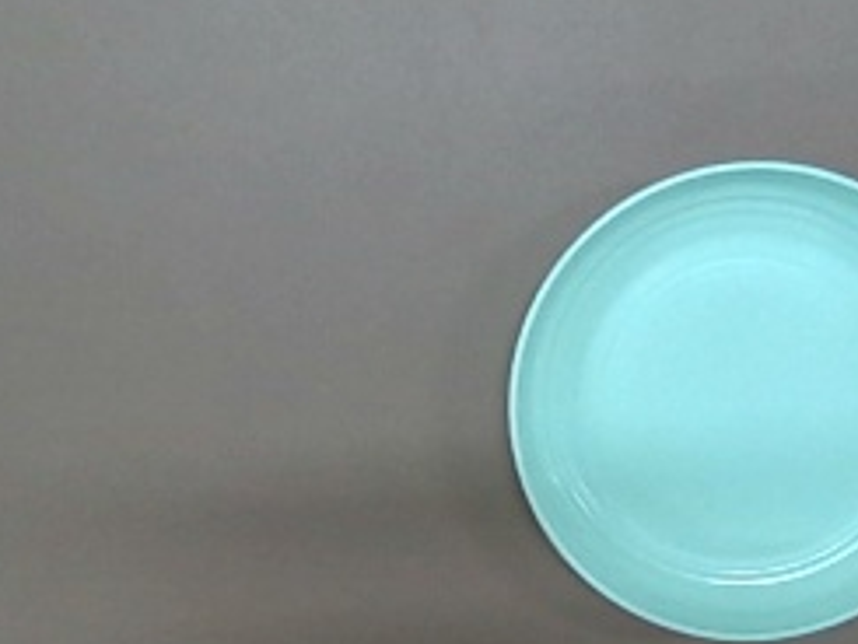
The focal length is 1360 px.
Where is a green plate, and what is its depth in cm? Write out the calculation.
Location: (754, 397)
Edge pixels: (752, 162), (752, 638)
Span in the image = 638 - 162 = 476 px
Real span: about 19.6 cm
Distance = focal length * real span / span in the image = 1360 * 19.6 / 476 = 56.0 cm
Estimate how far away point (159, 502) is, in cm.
58.4
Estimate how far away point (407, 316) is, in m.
0.57
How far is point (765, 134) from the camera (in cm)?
56.0
